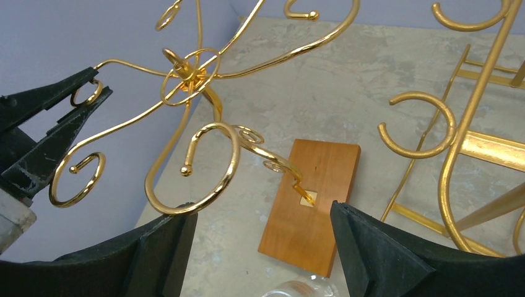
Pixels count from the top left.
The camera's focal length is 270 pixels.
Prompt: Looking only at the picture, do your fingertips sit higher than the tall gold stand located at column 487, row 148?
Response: no

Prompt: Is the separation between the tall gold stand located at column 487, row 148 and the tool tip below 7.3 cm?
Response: no

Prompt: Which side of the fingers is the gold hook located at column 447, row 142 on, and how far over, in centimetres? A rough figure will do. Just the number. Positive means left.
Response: -9

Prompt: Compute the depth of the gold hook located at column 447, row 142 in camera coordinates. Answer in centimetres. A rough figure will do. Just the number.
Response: 12

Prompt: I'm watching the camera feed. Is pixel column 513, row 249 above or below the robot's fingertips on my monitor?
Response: below

